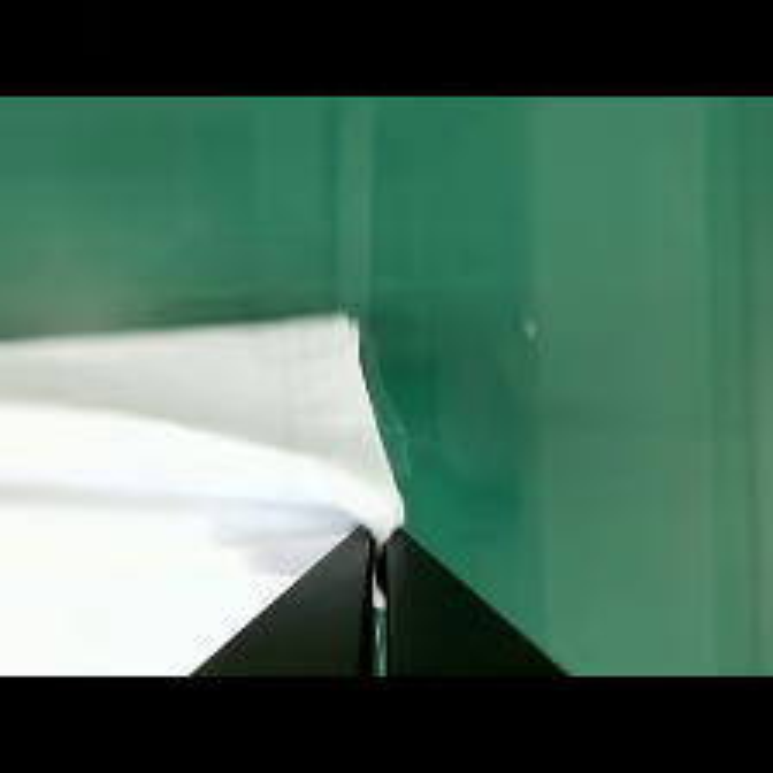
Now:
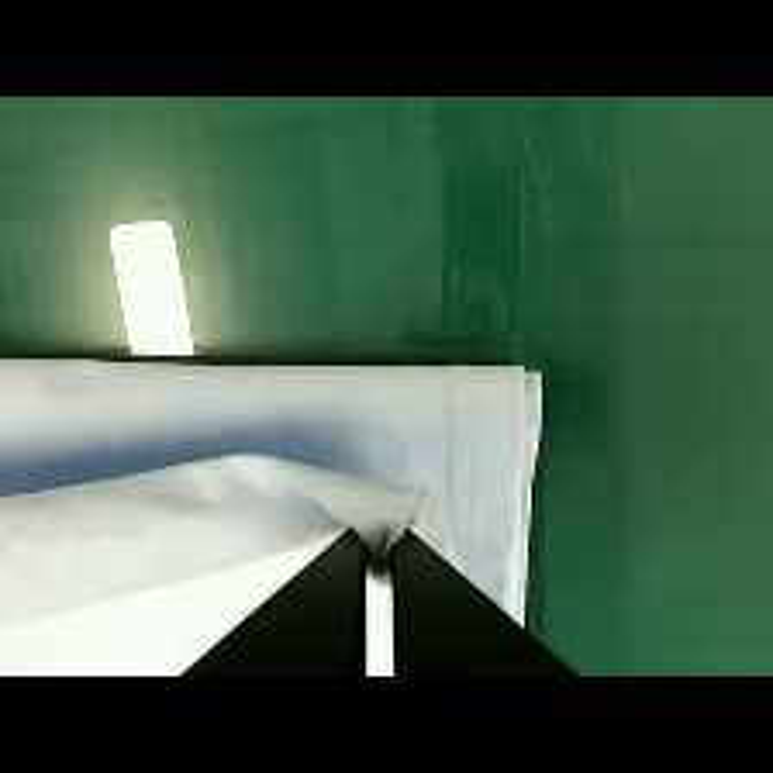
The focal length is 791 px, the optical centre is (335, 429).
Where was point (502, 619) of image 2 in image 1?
on the gripper
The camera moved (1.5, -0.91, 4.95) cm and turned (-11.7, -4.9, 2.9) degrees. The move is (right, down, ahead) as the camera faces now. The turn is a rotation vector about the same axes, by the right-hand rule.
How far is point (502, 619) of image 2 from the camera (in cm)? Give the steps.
In image 1: it moves with the camera, so can't triangulate
Estimated depth ≈ 12.3 cm
